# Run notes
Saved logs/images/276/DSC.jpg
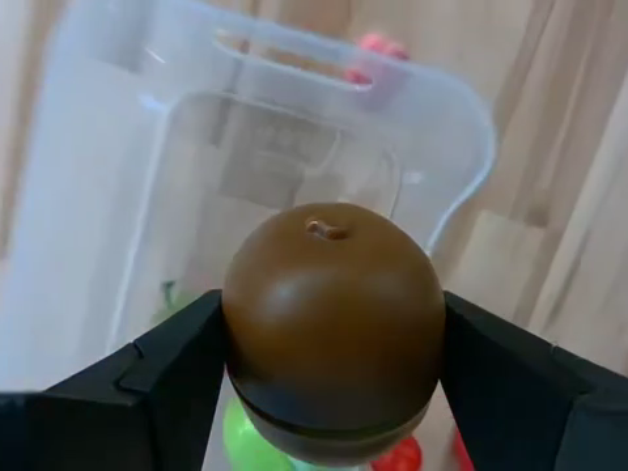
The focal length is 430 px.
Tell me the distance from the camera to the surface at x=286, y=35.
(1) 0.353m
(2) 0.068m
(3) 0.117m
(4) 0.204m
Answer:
4
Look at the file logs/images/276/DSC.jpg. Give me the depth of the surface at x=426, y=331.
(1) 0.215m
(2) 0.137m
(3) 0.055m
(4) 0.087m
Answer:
4
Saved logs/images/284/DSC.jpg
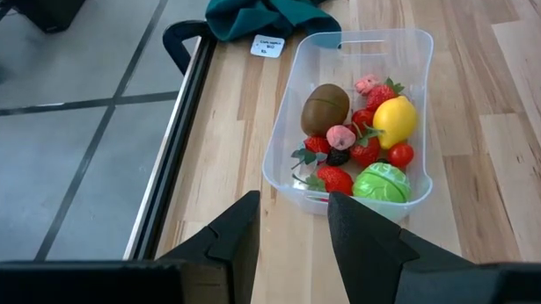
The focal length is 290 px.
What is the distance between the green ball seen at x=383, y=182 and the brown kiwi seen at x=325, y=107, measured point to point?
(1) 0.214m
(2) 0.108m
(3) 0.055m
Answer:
2
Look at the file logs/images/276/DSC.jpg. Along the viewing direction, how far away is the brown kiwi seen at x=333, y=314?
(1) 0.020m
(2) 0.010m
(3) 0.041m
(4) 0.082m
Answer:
4
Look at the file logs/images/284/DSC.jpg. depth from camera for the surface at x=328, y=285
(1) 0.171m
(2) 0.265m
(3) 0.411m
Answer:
2
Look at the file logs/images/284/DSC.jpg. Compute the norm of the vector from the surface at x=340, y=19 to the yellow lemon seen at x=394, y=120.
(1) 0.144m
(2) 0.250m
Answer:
2
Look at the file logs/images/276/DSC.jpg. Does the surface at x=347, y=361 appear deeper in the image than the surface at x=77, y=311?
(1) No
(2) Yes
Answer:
1
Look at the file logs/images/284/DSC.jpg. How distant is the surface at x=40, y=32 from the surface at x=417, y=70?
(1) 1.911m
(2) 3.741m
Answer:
2
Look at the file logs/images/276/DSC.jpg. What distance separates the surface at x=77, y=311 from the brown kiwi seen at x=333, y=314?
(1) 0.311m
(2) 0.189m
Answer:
2
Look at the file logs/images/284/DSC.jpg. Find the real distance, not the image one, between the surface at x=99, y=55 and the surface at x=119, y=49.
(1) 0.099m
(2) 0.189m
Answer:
2
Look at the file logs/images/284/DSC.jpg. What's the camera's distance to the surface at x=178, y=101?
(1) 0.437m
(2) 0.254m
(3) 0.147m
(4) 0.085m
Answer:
1
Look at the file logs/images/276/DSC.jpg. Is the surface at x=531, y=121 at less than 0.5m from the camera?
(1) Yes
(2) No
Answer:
1
